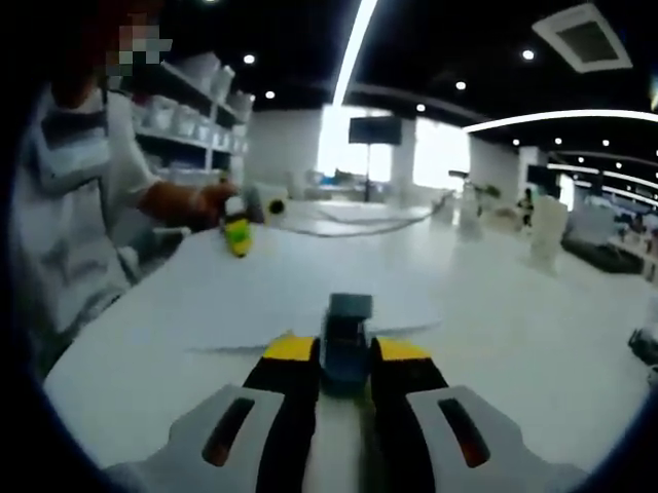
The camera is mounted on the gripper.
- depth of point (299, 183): 14.4ft
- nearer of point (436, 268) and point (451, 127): Point (436, 268)
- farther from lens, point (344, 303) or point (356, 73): Point (356, 73)
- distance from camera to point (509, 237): 1.7ft
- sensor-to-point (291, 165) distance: 14.2ft
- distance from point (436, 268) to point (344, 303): 0.7ft
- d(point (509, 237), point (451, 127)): 16.7ft
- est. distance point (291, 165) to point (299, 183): 1.4ft
